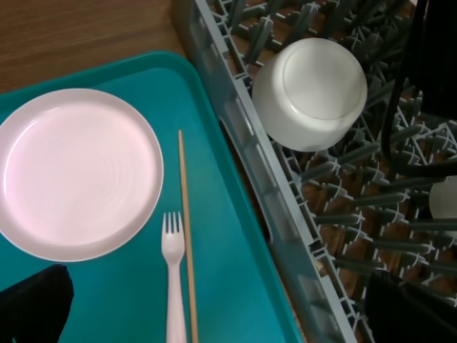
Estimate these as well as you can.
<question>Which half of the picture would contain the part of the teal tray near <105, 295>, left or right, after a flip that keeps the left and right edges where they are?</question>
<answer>left</answer>
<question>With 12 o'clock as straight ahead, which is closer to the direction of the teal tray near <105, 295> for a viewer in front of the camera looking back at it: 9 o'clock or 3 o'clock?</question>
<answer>3 o'clock</answer>
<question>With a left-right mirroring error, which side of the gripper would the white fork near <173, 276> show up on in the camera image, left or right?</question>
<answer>right</answer>
